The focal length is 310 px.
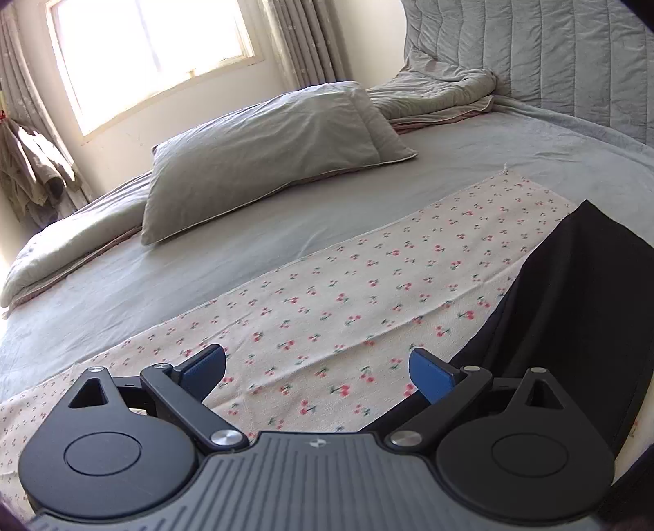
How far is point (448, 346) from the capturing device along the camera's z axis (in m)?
0.27

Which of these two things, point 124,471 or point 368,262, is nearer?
point 124,471

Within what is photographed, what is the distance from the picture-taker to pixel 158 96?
1.63 m

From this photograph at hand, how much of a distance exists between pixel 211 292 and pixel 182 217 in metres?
0.29

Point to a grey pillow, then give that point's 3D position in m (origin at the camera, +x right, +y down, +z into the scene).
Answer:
(265,151), at (-0.115, -0.279, 0.614)

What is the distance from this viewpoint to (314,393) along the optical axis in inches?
10.56

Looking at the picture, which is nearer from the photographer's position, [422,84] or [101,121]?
[422,84]

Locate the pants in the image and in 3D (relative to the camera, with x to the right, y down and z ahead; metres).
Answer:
(572,294), at (0.292, 0.017, 0.258)

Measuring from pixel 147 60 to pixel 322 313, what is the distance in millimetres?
2310

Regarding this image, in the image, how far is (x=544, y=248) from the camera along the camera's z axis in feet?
1.06

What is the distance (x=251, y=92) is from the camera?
185.1 centimetres

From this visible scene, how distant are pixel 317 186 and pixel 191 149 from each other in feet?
1.07

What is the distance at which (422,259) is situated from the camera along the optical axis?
0.38m

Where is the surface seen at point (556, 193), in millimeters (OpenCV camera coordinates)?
(429, -156, 407)

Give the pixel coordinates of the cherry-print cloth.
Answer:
(327, 302)

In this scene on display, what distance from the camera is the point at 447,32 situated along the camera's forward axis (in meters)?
0.89

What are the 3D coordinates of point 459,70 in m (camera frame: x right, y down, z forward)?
(0.570, -0.846, 0.914)

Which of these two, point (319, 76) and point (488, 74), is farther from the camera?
point (319, 76)

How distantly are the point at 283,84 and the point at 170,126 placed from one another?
2.846 feet

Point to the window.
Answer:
(151, 53)

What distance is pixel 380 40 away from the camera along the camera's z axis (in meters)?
1.46

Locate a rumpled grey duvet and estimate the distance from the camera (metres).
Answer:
[441,98], 0.817 metres
